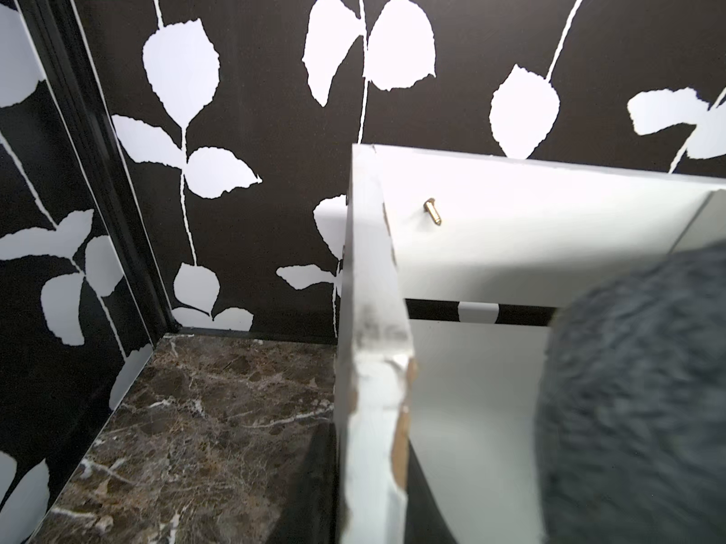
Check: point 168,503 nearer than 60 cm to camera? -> yep
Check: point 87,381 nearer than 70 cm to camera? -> yep
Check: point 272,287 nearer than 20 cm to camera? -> nope
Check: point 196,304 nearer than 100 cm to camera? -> yep
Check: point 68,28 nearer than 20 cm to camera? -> nope
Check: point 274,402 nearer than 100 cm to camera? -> yep
